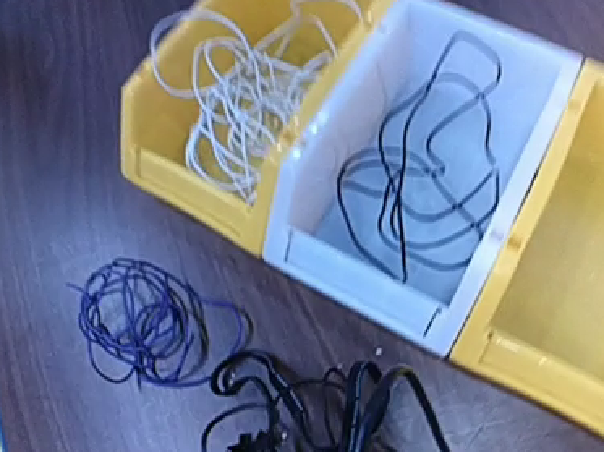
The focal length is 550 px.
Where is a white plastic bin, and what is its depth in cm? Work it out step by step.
Position in the image: (308, 247)
Edges: (319, 110), (519, 210)
Size in pixels = √((519 - 319)² + (210 - 110)²) = 224 px
Actual size ≈ 11.9 cm
Depth = focal length × actual size / size in pixels = 550 × 11.9 / 224 = 29.2 cm
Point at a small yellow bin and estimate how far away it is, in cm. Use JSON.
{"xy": [596, 319], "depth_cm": 31.1}
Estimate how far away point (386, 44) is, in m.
0.320
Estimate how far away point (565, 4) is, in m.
0.412
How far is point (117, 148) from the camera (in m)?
0.398
